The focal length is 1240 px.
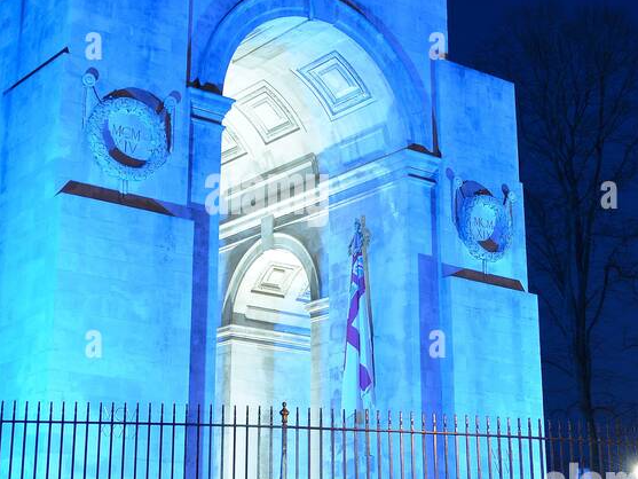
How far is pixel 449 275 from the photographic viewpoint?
77.0 feet

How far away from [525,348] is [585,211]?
457 inches

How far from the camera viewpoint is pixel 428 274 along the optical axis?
23.3 metres

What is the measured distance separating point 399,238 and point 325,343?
2817mm

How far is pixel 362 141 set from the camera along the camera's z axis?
24952mm

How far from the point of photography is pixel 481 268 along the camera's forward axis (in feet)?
79.1

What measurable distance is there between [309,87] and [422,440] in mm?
8132

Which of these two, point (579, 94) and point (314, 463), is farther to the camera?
point (579, 94)

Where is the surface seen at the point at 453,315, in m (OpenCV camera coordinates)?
(2.49, 1.42, 23.21)

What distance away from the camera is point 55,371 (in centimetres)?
1804

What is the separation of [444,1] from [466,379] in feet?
26.9

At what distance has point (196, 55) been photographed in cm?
2147

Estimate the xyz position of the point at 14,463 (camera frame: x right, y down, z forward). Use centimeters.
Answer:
(-453, 333, 1823)

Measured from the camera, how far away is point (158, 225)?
1982cm

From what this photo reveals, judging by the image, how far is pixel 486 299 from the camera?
2374 centimetres

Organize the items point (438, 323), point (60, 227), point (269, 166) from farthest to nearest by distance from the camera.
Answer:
point (269, 166) > point (438, 323) > point (60, 227)

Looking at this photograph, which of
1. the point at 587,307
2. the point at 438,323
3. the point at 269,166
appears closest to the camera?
the point at 438,323

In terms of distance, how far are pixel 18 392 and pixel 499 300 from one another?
32.0ft

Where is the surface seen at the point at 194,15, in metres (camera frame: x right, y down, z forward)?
(-2.20, -3.94, 21.76)

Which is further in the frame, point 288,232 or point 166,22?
point 288,232

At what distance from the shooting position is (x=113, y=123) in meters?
19.8

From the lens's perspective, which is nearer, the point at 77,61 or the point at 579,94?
the point at 77,61

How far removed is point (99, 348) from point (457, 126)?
953cm
